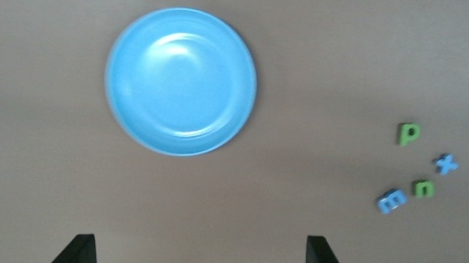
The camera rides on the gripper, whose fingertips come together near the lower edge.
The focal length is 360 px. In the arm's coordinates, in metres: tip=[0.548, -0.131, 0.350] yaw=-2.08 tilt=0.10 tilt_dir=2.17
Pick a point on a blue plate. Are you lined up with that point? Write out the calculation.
Blue plate: at (181, 79)
Spot straight below the gripper: (226, 122)
Offset right in the picture ≈ -0.061 m
Offset up in the picture ≈ 0.061 m
Picture right, in the arm's axes = (cos(yaw), sin(yaw)) = (cos(-2.08), sin(-2.08)) = (-0.487, -0.873)
Picture up, in the arm's axes = (-sin(yaw), cos(yaw)) = (0.873, -0.487)
Move = offset right * picture right + offset up * picture up = -0.061 * (-0.487, -0.873) + 0.061 * (0.873, -0.487) = (0.083, 0.024) m
Target = tip + move = (0.548, -0.131) + (0.083, 0.024) = (0.631, -0.107) m
Distance to move = sqrt(0.083^2 + 0.024^2) = 0.086 m
Lined up (within 0.02 m)? 0.086 >= 0.02, so no
